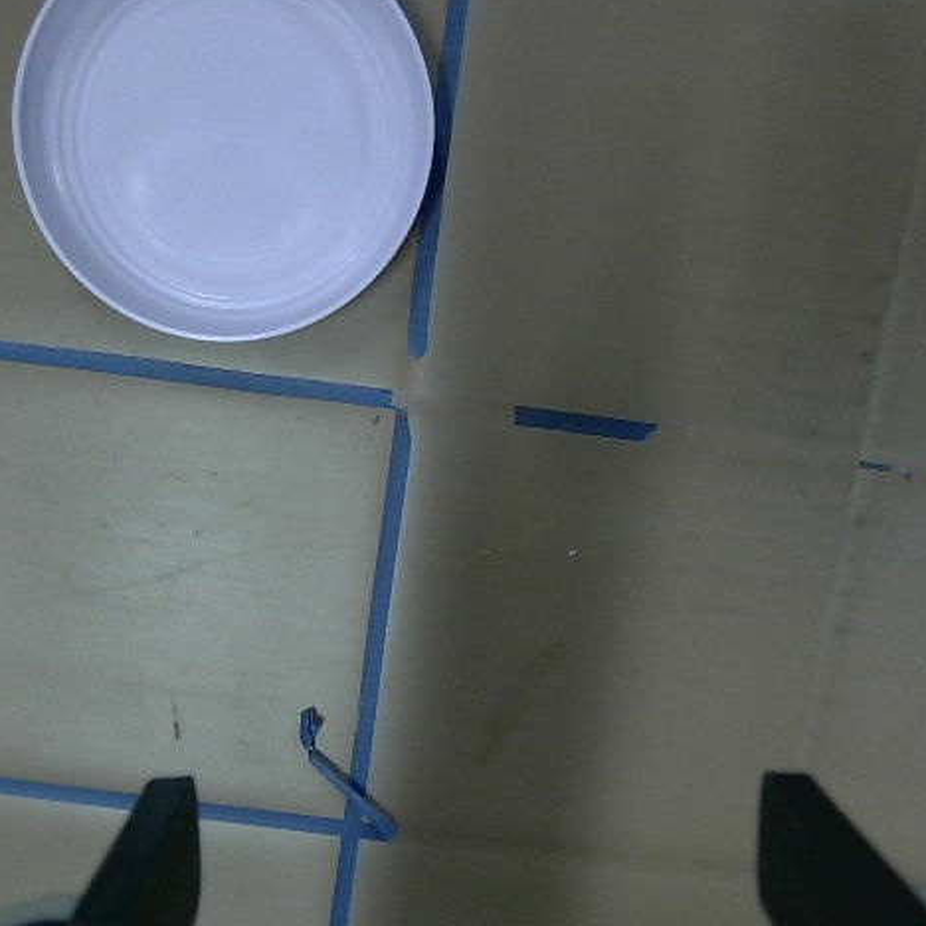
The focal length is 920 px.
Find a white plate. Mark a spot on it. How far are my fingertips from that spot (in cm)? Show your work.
Where the fingertips would meet: pixel (483, 783), depth ≈ 16.0 cm
White plate: pixel (224, 151), depth ≈ 45.3 cm
Ahead = object depth - fingertip depth = 45.3 - 16.0 = 29.3 cm
Right of the fingertips ≈ -10.7 cm
Down from the fingertips ≈ -20.6 cm
Straight-line distance = sqrt(ahead^2 + right^2 + down^2) = sqrt(29.3^2 + (-10.7)^2 + (-20.6)^2) = 37.4 cm
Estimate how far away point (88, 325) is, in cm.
46.9
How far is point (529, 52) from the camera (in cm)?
44.9
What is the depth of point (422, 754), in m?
0.502
